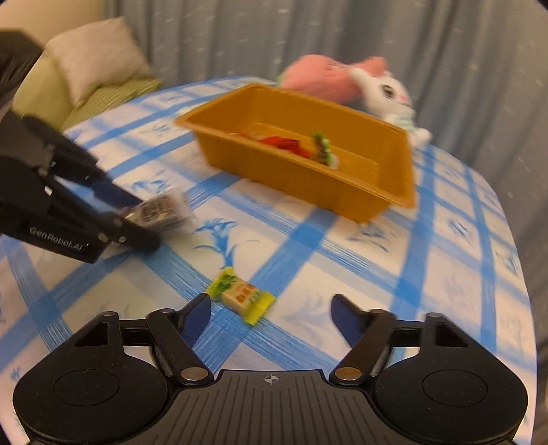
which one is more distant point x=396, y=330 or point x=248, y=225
Point x=248, y=225

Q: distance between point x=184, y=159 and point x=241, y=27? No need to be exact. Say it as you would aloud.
Twenty-eight inches

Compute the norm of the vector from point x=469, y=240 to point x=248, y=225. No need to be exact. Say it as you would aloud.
Twelve inches

